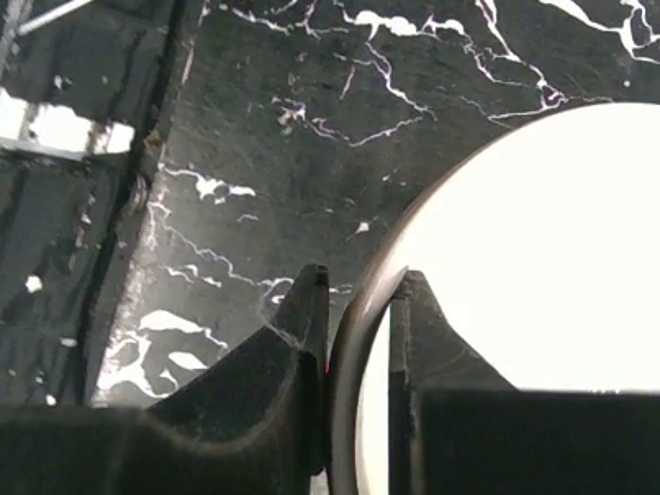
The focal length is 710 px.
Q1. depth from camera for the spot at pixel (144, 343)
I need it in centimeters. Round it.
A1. The range from the camera to the spot at pixel (144, 343) is 33cm.

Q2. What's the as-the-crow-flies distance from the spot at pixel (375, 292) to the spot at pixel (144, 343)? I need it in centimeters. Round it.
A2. Measured point to point, the spot at pixel (375, 292) and the spot at pixel (144, 343) are 22cm apart.

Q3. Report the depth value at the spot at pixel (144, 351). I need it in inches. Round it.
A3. The spot at pixel (144, 351) has a depth from the camera of 13in.

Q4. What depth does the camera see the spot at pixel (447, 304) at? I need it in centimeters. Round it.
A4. In this image, the depth of the spot at pixel (447, 304) is roughly 15cm.

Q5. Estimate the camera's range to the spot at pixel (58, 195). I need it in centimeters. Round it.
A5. Relative to the camera, the spot at pixel (58, 195) sits at a depth of 33cm.

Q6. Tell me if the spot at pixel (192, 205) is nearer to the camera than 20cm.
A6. no

